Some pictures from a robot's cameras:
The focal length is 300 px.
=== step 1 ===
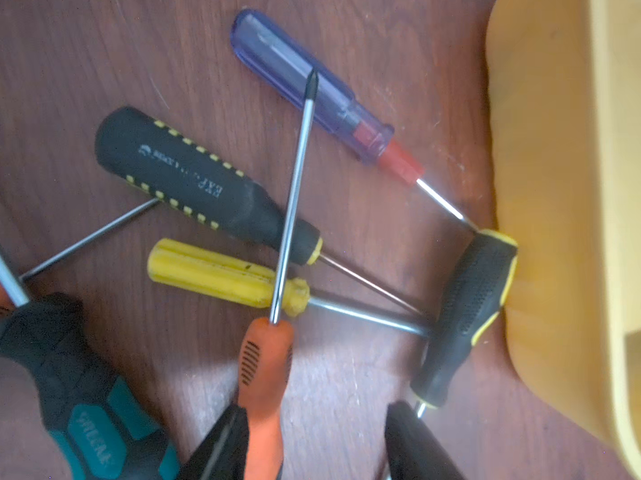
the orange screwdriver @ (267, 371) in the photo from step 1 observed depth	118 millimetres
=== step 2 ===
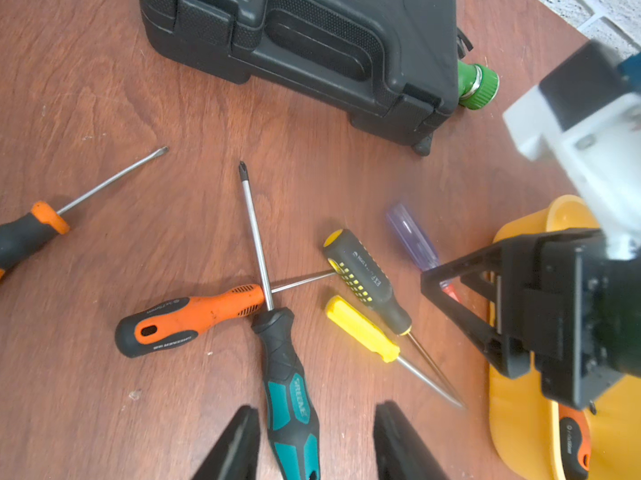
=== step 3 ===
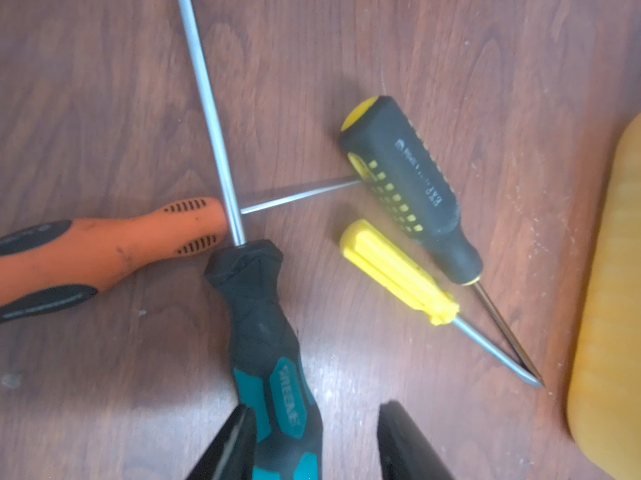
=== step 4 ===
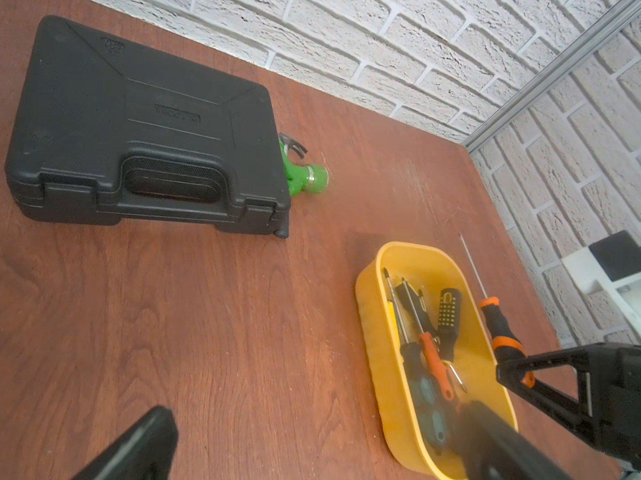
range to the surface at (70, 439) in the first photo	108 millimetres
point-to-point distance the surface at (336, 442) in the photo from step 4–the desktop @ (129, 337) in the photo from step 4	219 millimetres
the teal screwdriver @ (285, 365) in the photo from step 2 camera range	190 millimetres
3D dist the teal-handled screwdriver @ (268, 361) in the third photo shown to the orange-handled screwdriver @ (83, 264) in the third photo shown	65 millimetres
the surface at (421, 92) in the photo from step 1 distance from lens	162 millimetres
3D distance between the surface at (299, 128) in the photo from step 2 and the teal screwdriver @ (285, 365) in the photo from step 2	175 millimetres
